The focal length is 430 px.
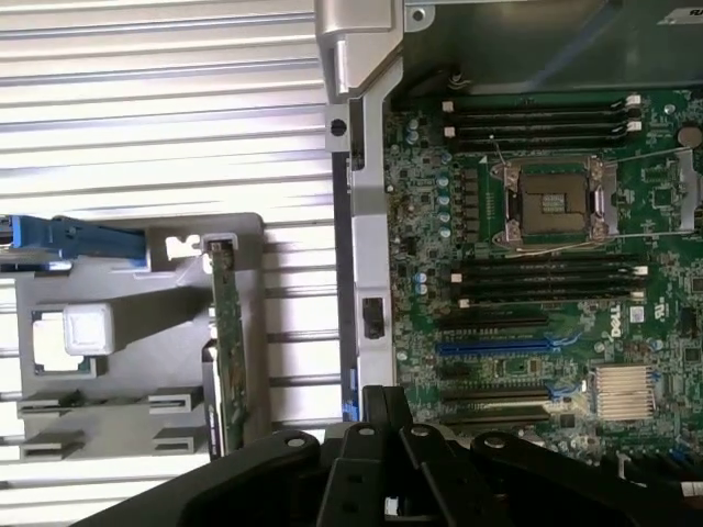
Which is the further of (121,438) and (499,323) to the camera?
(121,438)

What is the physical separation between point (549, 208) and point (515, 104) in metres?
0.089

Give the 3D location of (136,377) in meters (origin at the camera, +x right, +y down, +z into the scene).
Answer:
(-0.188, 0.095, 0.376)

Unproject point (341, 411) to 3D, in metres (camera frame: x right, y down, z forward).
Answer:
(-0.009, 0.126, 0.381)

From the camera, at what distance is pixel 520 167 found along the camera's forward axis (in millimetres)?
351

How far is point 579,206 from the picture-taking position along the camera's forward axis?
13.80 inches

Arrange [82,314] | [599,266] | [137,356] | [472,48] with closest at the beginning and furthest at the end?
1. [82,314]
2. [472,48]
3. [599,266]
4. [137,356]

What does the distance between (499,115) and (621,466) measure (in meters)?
0.307

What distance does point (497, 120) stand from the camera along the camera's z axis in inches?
13.78

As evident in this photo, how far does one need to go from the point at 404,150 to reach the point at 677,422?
0.320 metres

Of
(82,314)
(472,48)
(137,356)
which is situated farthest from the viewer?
(137,356)

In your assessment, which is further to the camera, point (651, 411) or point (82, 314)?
point (651, 411)

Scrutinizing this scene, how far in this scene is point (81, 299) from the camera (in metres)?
0.375

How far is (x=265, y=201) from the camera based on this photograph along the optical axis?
0.380 meters

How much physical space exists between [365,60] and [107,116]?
28.7 centimetres

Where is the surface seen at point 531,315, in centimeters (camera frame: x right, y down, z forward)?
(14.8, 3.9, 35.4)

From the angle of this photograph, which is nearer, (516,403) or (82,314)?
(82,314)

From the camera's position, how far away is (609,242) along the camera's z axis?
0.352 metres

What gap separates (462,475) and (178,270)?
0.341 meters

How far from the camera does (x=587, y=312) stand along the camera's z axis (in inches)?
13.99

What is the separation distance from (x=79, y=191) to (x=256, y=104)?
0.578 ft

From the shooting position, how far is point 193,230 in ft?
1.230

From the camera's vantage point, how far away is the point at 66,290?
1.231ft
